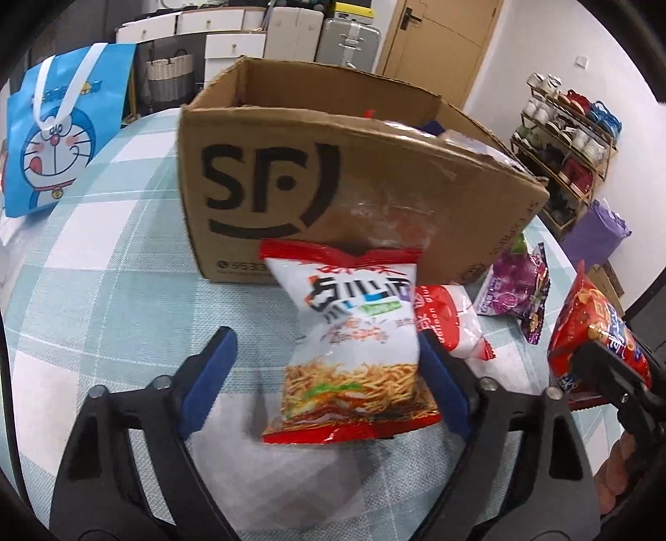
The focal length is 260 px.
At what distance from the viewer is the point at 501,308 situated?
166mm

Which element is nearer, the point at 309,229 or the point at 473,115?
the point at 309,229

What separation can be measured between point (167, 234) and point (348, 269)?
14.3 cm

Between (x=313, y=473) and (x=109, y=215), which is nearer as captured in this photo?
(x=313, y=473)

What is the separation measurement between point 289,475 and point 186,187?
0.467 ft

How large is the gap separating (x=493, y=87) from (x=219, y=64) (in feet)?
7.904

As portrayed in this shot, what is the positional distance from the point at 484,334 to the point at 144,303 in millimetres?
244

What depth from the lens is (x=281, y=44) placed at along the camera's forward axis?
1089 millimetres

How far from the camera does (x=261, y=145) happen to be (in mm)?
84

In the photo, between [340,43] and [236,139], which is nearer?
[236,139]

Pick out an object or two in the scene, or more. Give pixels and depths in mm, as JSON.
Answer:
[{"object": "noodle packet", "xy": [354, 345], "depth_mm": 91}]

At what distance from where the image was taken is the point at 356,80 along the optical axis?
7.57 inches

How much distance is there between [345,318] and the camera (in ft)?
0.316

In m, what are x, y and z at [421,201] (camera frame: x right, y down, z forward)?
(0.046, -0.029, 0.114)

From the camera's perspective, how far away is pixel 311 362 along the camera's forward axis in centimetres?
9.4

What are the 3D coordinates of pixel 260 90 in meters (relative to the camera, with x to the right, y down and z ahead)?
(-0.058, -0.155, 0.189)

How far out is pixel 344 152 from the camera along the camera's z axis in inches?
3.55

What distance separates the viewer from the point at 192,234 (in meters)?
0.116
